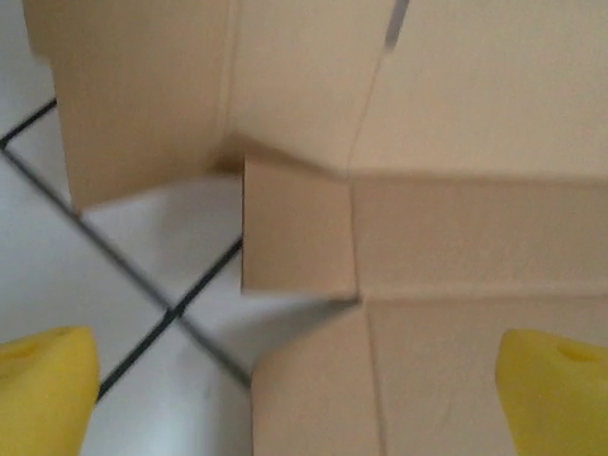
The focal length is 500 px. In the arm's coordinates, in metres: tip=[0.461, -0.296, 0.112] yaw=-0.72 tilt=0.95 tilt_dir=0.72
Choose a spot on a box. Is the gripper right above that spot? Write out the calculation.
Box: pixel (450, 47)
Where the gripper would land: (247, 388)
Error right in the picture ≈ 0.059 m
Error up in the picture ≈ 0.104 m
Picture right, in the arm's axes = (cos(yaw), sin(yaw)) = (cos(-0.72), sin(-0.72)) = (0.752, -0.659)
Picture up, in the arm's axes = (-sin(yaw), cos(yaw)) = (0.659, 0.752)
Move = error right × picture right + error up × picture up = 0.059 × (0.752, -0.659) + 0.104 × (0.659, 0.752) = (0.113, 0.039) m
New position = tip + move = (0.461, -0.296) + (0.113, 0.039) = (0.574, -0.257) m
Length of the move = √(0.113² + 0.039²) = 0.120 m
Lined up (within 0.02 m)? 0.120 ≥ 0.02, so no
